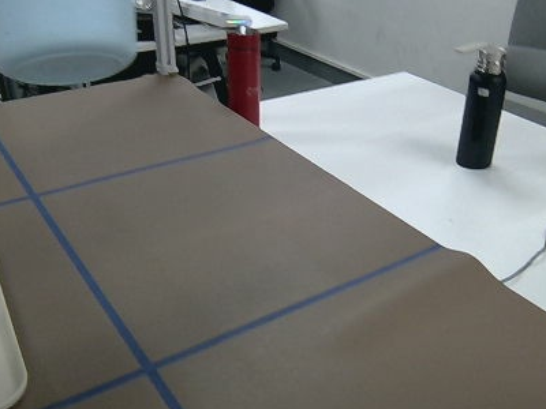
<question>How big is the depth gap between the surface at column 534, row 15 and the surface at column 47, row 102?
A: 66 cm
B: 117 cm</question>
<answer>B</answer>
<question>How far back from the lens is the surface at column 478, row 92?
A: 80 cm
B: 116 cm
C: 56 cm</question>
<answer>B</answer>
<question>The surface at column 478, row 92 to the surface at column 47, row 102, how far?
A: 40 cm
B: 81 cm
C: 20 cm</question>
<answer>B</answer>
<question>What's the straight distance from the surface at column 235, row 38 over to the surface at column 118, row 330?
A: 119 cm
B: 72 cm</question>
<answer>B</answer>
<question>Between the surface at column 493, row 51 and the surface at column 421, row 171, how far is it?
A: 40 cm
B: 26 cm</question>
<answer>B</answer>
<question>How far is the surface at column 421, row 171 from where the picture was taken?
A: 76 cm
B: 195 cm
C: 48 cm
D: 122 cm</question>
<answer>D</answer>
